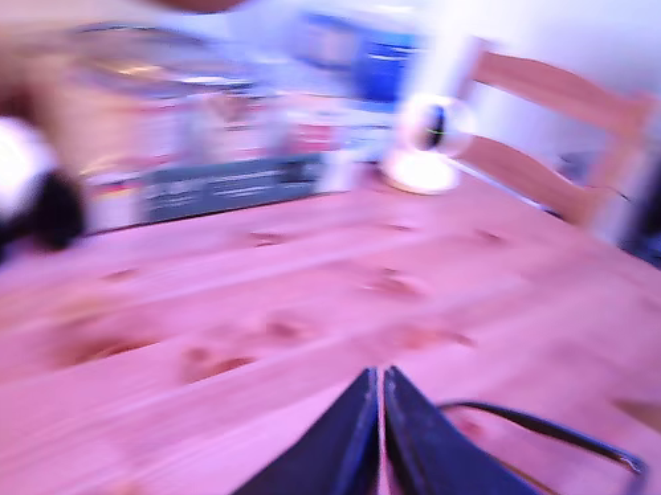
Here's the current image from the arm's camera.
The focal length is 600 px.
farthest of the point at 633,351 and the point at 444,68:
The point at 444,68.
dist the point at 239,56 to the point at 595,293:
47 cm.
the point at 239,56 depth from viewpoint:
69 cm.
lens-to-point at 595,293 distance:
61 cm.
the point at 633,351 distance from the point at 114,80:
50 cm.
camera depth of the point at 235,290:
49 cm.
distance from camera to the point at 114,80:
52 cm.
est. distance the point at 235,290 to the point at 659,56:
121 cm.
